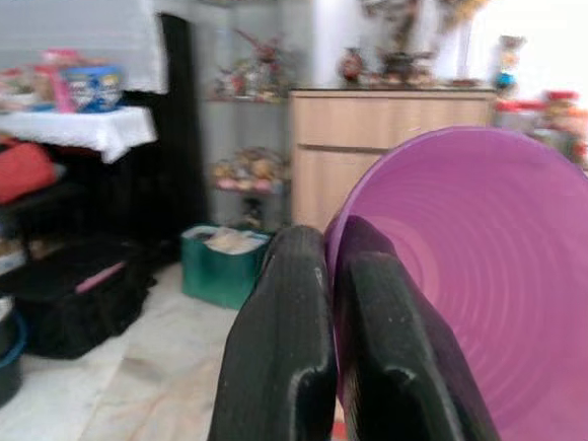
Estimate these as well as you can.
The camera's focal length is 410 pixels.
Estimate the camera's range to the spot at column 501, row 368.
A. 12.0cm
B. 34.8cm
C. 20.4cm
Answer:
A.
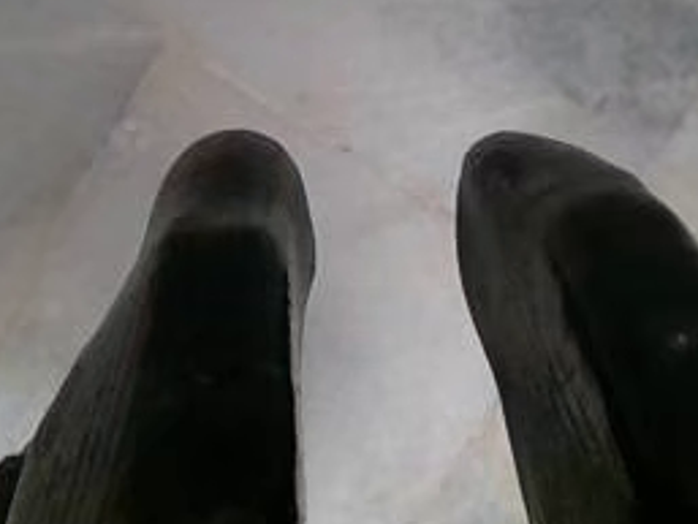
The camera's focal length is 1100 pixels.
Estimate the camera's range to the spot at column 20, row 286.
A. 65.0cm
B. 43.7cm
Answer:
A.
